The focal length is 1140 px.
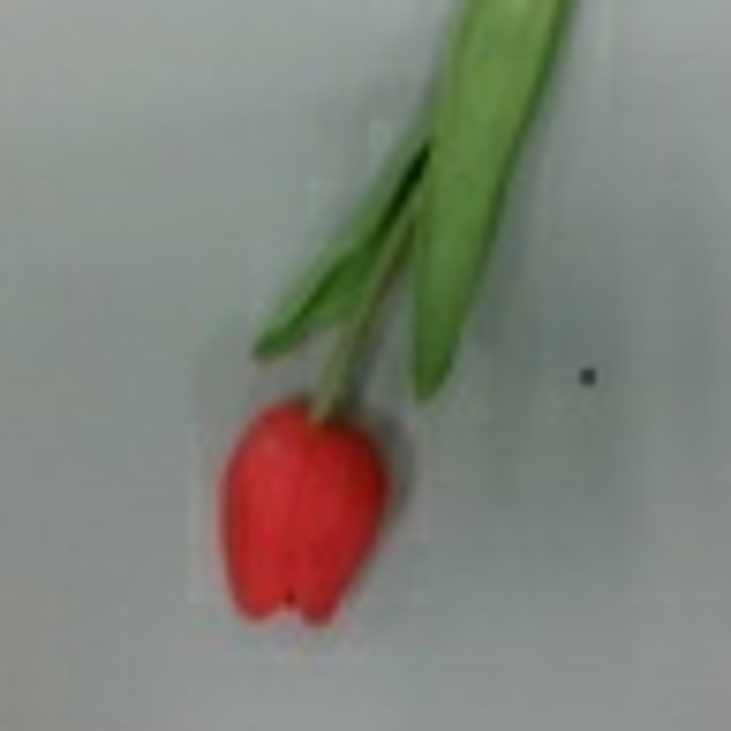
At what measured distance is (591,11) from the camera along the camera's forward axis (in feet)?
0.717

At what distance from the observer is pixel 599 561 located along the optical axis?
0.245 meters

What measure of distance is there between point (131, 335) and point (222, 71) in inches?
2.25

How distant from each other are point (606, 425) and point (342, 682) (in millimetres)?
85

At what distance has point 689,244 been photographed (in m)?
0.226

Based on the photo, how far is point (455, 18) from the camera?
0.222 m

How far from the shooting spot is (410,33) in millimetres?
223

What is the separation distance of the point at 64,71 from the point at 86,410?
6.9 cm

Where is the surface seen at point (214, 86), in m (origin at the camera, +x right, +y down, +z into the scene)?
(-0.029, -0.054, 0.230)

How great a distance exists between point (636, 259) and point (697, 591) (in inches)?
2.93

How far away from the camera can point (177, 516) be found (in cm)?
25.4

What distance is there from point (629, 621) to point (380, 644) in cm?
5.6

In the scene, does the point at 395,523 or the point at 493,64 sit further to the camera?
the point at 395,523

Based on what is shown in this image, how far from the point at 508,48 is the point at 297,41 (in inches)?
1.73

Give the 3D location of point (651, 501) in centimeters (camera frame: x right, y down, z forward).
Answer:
(6.1, 2.9, 24.0)

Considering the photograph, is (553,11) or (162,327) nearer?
(553,11)

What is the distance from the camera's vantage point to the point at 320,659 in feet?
0.848

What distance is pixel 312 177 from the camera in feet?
0.761

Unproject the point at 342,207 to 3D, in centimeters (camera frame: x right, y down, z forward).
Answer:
(-0.4, -3.2, 23.3)

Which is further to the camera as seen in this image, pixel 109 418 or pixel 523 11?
pixel 109 418

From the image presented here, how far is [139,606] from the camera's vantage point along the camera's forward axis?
0.854ft
